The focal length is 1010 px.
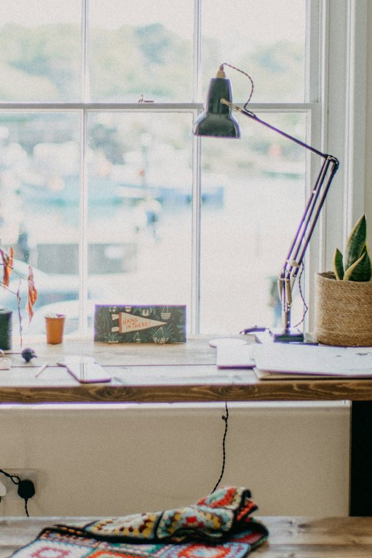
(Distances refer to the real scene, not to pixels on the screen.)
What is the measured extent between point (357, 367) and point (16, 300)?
1.15m

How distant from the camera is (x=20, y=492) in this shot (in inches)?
121

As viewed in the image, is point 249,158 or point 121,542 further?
point 249,158

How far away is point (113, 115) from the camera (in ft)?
10.4

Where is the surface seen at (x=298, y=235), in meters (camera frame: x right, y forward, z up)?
(0.33, 2.99, 0.13)

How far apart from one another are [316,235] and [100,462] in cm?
99

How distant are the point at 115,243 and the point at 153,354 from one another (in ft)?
1.66

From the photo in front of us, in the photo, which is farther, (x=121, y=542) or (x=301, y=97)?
(x=301, y=97)

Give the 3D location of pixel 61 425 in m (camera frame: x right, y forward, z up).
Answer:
(-0.39, 3.12, -0.46)

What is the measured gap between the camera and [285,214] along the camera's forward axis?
325 cm

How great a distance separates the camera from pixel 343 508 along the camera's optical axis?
3204 mm

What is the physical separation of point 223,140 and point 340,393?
1.06 metres

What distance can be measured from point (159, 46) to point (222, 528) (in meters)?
1.60

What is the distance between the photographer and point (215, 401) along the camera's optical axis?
111 inches

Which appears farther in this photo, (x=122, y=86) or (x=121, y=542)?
(x=122, y=86)

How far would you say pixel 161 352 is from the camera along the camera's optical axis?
2.88m

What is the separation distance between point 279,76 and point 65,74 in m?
0.67

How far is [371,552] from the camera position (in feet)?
7.30

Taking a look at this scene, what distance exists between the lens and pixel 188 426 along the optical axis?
124 inches

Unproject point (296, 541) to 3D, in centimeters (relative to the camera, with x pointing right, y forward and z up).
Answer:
(25, 228, -59)

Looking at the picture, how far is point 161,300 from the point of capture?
10.7ft
